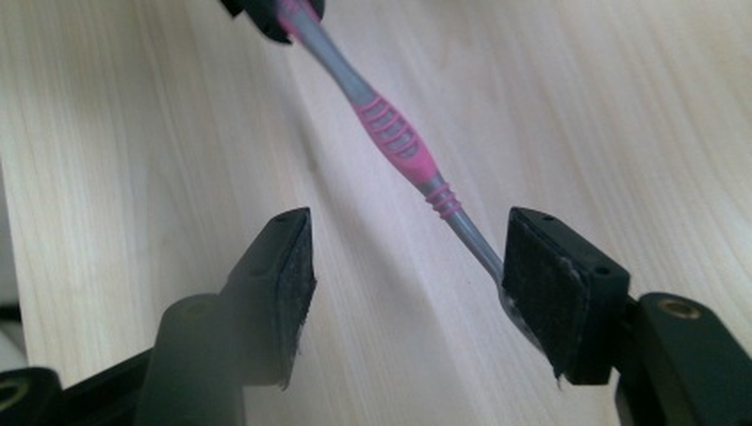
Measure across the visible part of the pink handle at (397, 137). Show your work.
Real size ≈ 1.1 cm
Edges: (382, 150), (411, 126)
Apparent size = √((411 − 382)² + (150 − 126)²) = 38 px
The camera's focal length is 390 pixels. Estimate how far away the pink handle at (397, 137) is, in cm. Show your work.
Depth = focal length × real size / apparent size = 390 × 1.1 / 38 = 11.3 cm
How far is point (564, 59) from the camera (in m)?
0.225
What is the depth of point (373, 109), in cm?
12.2
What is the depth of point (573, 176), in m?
0.211
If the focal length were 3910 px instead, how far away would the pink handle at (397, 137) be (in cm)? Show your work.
Depth = focal length × real size / apparent size = 3910 × 1.1 / 38 = 113.2 cm
